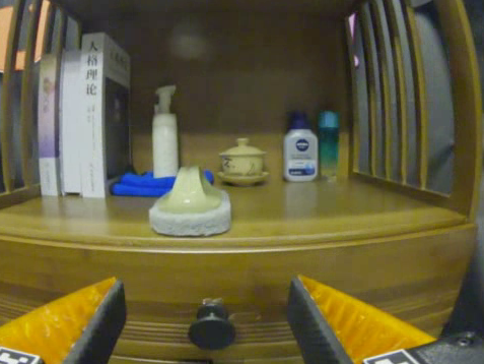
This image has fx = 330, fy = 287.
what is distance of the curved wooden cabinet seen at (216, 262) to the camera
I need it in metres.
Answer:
Approximately 0.257 meters.
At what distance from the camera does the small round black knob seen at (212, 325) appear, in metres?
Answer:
Approximately 0.229 meters.
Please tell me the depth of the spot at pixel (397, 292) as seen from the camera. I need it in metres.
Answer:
Approximately 0.277 meters.
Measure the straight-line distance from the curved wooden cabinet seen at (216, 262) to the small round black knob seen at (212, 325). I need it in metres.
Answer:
Approximately 0.060 meters.
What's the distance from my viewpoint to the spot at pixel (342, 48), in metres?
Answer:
Approximately 0.573 meters.
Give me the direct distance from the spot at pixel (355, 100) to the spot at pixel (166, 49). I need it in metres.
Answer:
Approximately 0.376 meters.
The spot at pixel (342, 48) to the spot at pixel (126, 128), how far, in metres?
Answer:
Approximately 0.453 meters.
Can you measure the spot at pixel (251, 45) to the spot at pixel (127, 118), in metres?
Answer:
Approximately 0.285 meters.
